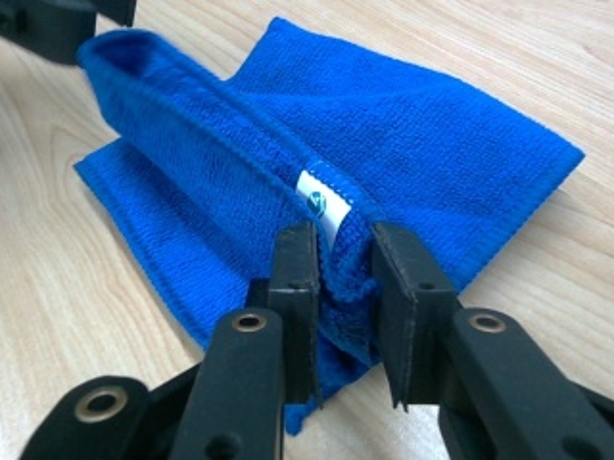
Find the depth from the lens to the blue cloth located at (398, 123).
Approximately 5.7 inches.
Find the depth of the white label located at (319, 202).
Approximately 4.2 inches.
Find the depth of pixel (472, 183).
Approximately 5.4 inches.
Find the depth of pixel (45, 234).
Approximately 6.9 inches.
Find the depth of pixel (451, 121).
Approximately 5.7 inches.
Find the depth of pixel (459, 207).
Approximately 5.2 inches.
